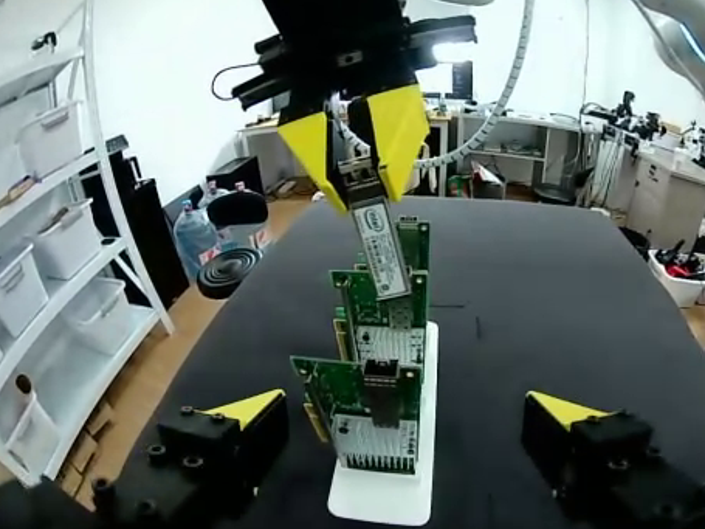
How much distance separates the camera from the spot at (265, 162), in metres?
3.008 metres
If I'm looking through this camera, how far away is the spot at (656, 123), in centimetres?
123.7 centimetres
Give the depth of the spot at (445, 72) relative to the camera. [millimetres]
2323 millimetres
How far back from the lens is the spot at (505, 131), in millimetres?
2396 millimetres
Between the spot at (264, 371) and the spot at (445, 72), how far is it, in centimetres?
276.8 centimetres
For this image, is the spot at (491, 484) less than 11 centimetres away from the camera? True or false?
false
